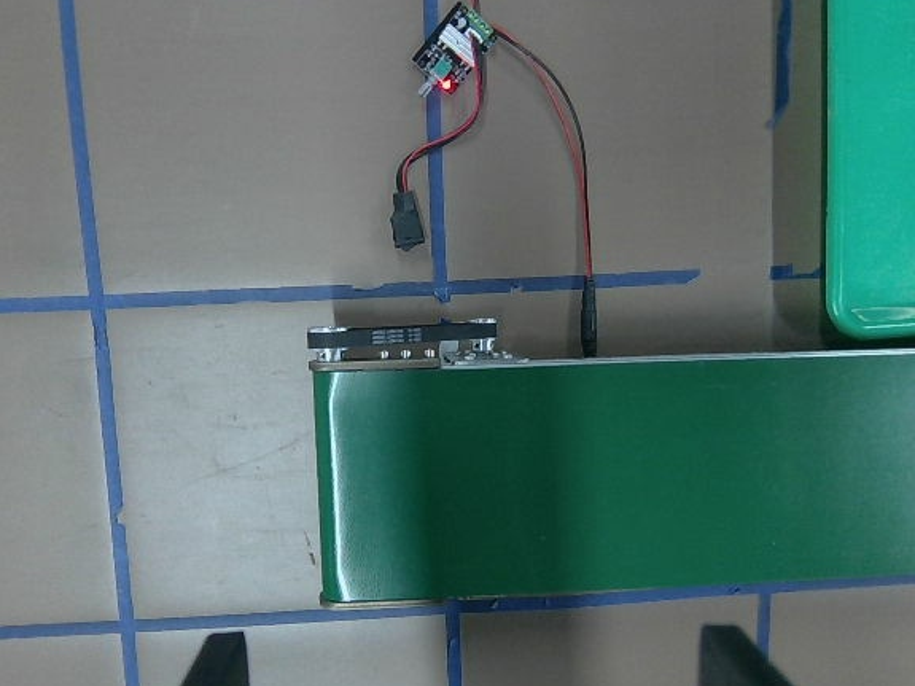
jaw tip to the little board located at (455, 51) distance ... 427 mm
